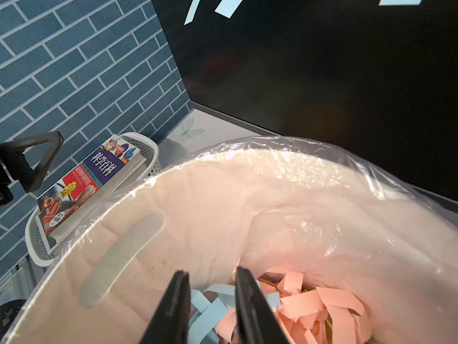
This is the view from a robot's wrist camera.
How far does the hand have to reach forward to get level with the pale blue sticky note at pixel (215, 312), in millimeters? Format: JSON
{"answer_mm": 94}
